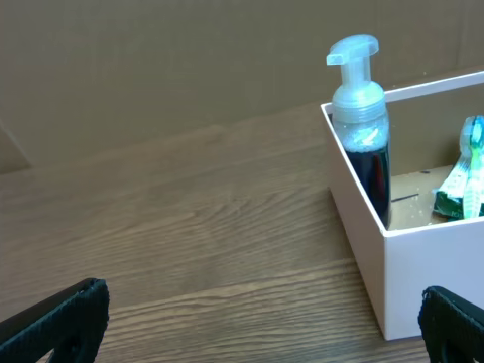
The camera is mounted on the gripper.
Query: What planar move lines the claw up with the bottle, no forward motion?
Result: Just 7.6 cm to the right and 0.7 cm up.
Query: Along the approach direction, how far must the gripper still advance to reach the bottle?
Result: Looks like 18.2 cm.
